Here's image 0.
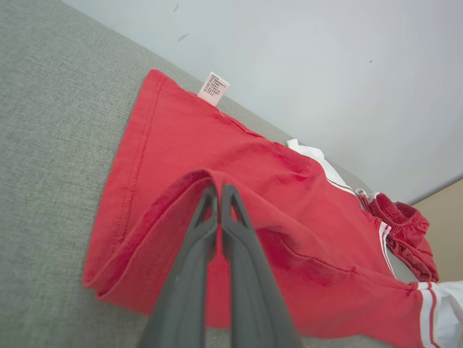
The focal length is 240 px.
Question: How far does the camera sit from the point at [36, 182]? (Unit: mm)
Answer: The depth is 116 millimeters.

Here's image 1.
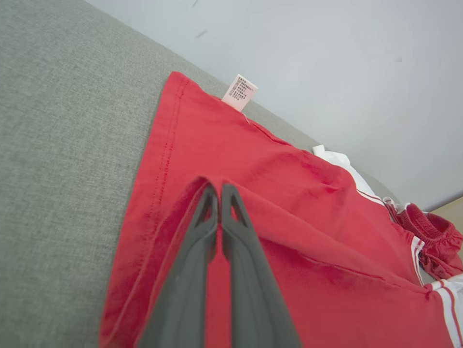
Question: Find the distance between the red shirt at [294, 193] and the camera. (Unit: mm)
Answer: It's about 229 millimeters away.

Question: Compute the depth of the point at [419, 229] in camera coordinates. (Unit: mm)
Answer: I'd say 388 millimeters.

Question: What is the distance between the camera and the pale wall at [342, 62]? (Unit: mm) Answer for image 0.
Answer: 514 millimeters, roughly.

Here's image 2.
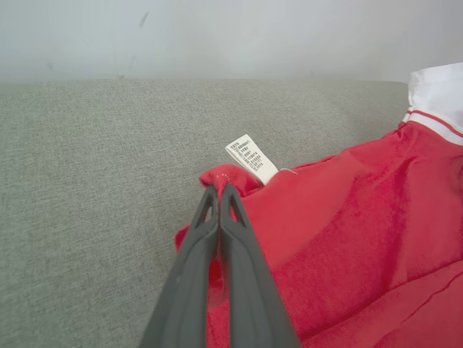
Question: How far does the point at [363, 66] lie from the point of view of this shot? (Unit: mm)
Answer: It's roughly 575 millimeters from the lens.

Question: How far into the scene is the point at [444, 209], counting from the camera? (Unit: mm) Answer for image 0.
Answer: Approximately 906 millimeters.

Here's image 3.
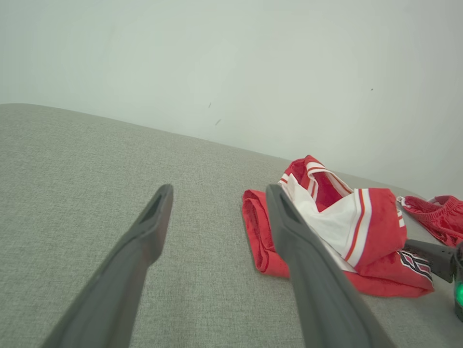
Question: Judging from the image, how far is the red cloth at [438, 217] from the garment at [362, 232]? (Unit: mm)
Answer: It comes to 296 millimeters.

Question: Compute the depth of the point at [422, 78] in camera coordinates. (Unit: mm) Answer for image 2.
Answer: I'd estimate 247 millimeters.

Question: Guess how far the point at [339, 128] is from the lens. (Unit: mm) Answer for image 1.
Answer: Roughly 590 millimeters.

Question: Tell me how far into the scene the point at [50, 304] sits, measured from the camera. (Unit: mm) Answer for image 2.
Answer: Somewhere near 105 millimeters.

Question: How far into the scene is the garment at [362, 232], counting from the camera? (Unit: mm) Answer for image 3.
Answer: 250 millimeters.

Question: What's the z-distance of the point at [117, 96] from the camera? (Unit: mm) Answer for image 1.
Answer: 165 millimeters or so.

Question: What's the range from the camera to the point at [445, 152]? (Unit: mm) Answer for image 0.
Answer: The depth is 807 millimeters.

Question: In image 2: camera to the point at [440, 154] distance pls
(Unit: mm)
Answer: Maybe 254 millimeters.

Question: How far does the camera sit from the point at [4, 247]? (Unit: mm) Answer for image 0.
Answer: It's about 93 millimeters away.

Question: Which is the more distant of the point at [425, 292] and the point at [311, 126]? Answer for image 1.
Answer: The point at [311, 126] is more distant.

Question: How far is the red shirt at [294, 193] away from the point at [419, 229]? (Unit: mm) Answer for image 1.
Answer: roughly 301 millimeters

